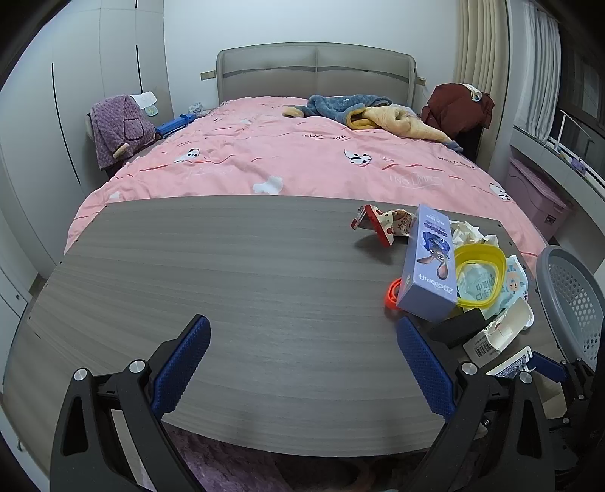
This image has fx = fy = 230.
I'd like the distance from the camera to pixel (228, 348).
It's about 17.6 cm away.
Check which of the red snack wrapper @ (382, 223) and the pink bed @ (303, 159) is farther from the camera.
The pink bed is deeper.
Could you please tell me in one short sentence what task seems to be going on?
A robot with two grippers appears to be getting ready to handle or tidy the cluttered items.
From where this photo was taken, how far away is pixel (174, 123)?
The depth is 139.8 cm.
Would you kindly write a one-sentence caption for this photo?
Two dark gripper arms reach over a grey surface with assorted small items in a bedroom.
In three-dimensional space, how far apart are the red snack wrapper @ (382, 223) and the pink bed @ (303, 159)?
My estimate is 42.7 cm.
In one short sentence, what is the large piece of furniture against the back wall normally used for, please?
It is normally used for sleeping and resting.
